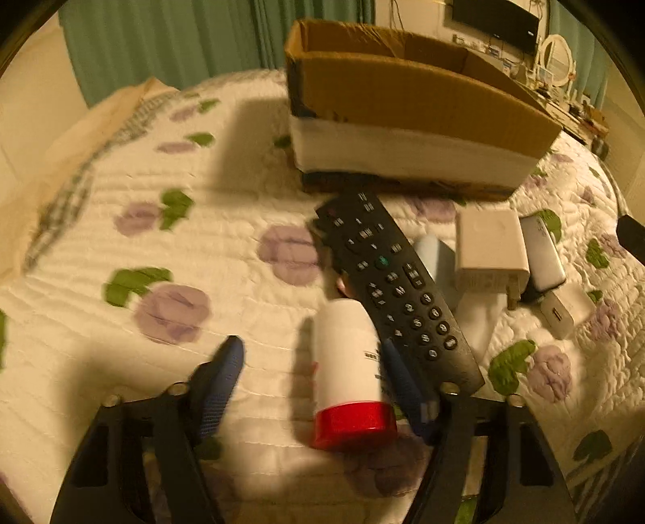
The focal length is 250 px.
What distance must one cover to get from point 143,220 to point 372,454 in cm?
21.5

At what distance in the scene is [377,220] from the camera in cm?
14.9

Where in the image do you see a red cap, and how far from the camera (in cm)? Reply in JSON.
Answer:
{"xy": [354, 425], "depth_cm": 7.8}

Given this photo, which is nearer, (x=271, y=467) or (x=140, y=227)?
(x=271, y=467)

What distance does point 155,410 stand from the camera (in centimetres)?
6.1

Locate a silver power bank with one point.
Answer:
[542,252]

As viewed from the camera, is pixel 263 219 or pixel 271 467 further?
pixel 263 219

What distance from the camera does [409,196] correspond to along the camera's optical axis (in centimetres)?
18.6

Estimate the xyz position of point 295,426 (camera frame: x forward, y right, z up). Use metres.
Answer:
(0.100, -0.008, -0.070)

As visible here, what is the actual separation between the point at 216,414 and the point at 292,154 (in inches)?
8.38

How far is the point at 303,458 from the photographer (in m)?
0.09

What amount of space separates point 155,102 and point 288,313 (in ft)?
1.87

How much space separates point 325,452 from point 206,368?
63 millimetres

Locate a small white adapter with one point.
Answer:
[560, 312]

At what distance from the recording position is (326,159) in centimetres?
15.0

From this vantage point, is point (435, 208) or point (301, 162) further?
point (435, 208)

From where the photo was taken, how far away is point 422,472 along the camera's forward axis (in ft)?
0.26

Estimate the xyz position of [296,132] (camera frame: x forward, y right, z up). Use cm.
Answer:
(13.4, -1.0, 8.8)

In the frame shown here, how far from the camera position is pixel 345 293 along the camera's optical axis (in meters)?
0.15

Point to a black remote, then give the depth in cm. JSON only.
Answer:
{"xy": [397, 288], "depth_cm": 12.9}

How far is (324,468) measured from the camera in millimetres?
84

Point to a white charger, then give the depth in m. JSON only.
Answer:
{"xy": [489, 248], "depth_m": 0.118}
